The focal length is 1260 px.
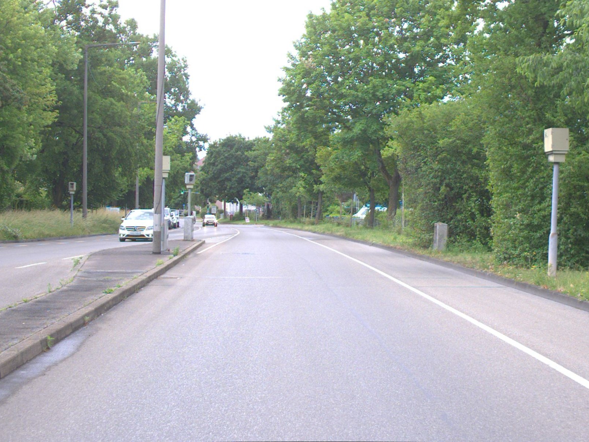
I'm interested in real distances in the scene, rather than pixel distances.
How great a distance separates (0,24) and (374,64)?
18.8 meters

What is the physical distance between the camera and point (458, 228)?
39.1m

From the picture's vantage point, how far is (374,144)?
65.4 m

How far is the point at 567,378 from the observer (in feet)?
37.6

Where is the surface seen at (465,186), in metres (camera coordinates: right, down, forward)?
(5.43, -1.07, 39.85)

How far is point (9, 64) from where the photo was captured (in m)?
50.8

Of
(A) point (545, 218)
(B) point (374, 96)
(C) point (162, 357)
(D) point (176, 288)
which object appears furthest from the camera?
(B) point (374, 96)

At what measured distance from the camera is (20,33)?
59.4 meters

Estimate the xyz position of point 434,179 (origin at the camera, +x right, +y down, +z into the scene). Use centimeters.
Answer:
(451, -134, 4053)

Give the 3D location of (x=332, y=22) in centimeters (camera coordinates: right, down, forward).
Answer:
(207, -1077, 6881)

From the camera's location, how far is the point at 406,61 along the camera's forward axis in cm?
6666

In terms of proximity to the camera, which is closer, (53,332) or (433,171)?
(53,332)

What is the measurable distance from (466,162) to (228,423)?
31.2m

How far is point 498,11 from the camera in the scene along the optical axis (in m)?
29.8

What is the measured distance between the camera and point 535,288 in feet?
76.3

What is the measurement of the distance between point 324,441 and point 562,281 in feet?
47.8

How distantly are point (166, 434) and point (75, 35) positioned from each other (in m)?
62.6

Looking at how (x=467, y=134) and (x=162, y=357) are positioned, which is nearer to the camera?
(x=162, y=357)

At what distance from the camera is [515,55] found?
27120 mm

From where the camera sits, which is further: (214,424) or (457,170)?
(457,170)

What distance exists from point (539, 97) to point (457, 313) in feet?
35.2

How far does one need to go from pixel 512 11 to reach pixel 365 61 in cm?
3653

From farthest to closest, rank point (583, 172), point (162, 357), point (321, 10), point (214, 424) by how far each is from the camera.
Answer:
1. point (321, 10)
2. point (583, 172)
3. point (162, 357)
4. point (214, 424)
